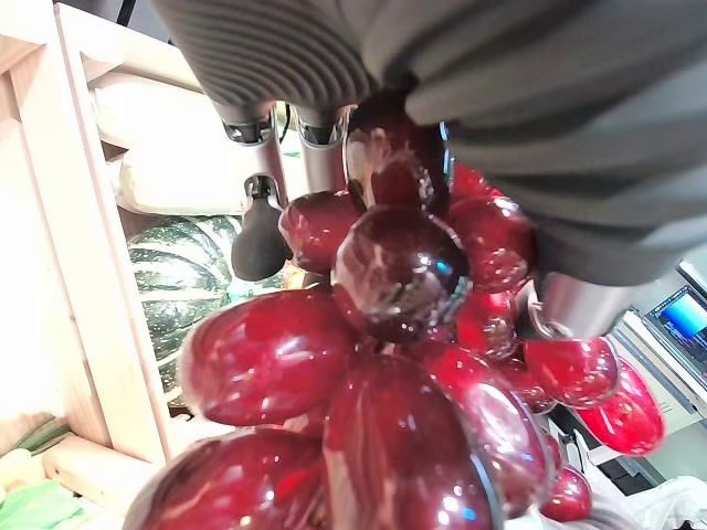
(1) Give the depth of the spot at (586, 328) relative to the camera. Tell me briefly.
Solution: Its depth is about 0.080 metres.
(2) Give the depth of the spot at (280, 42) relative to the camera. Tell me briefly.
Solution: Its depth is about 0.061 metres.
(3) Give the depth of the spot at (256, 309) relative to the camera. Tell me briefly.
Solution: Its depth is about 0.069 metres.
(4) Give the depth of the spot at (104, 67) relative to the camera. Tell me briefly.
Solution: Its depth is about 0.284 metres.
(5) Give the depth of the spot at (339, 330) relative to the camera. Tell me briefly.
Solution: Its depth is about 0.069 metres.
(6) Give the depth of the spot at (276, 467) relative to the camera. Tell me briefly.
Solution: Its depth is about 0.062 metres.
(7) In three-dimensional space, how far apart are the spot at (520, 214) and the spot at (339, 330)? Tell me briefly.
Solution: Roughly 0.049 metres.
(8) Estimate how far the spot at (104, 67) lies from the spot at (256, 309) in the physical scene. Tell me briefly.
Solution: About 0.341 metres, straight-line.
